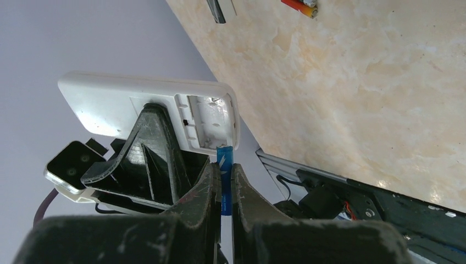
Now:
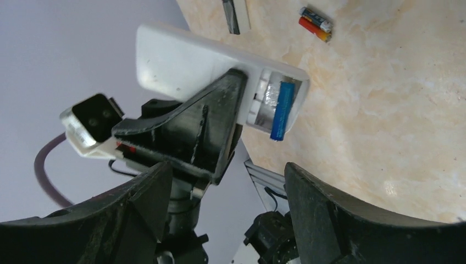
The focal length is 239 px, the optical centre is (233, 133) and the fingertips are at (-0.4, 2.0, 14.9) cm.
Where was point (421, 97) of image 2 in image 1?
[423, 65]
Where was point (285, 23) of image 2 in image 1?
[268, 4]
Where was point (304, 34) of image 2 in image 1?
[289, 12]
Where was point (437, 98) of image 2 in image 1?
[442, 63]
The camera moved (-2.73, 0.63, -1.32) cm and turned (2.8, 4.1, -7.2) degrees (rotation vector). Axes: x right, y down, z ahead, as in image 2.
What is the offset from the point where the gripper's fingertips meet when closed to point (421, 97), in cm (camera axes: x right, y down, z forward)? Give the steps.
Same point in image 1: (423, 65)
Lens distortion: small
With the camera's turn undone = (423, 65) rotated by (-2.8, -4.1, 7.2) degrees = (401, 102)
Disparity in x = 401 - 421 = -20 px
Pixels from centre = 401 - 233 = 168 px
Depth = (focal length · move right - pixels from centre · move ahead) / disparity = (239 · (-2.73) - 168 · (-1.32)) / (-20) = (-652.47 - (-221.76)) / (-20) = -430.71 / (-20) = 21.5 cm
Right of the camera ≈ 17.2 cm
Down from the camera ≈ -3.3 cm
Offset = (right, down, depth) - fingertips = (17.2, -3.3, 21.5) - (-0.4, 2.0, 14.9) = (17.6, -5.3, 6.6) cm
Between the fingers? no
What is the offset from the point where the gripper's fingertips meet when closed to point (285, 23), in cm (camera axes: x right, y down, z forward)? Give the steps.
Same point in image 1: (268, 4)
Lens distortion: small
With the camera's turn undone = (268, 4) rotated by (-2.8, -4.1, 7.2) degrees = (265, 24)
Disparity in x = 265 - 285 = -20 px
Pixels from centre = 265 - 233 = 32 px
Depth = (focal length · move right - pixels from centre · move ahead) / disparity = (239 · (-2.73) - 32 · (-1.32)) / (-20) = (-652.47 - (-42.24)) / (-20) = -610.23 / (-20) = 30.5 cm
Right of the camera = (x - centre x) · depth / focal length = (285 - 233) · 30.5 / 239 = 6.6 cm
Down from the camera = (y - centre y) · depth / focal length = (23 - 133) · 30.5 / 239 = -14.0 cm
Offset = (right, down, depth) - fingertips = (6.6, -14.0, 30.5) - (-0.4, 2.0, 14.9) = (7.0, -16.0, 15.6) cm
Between the fingers? no
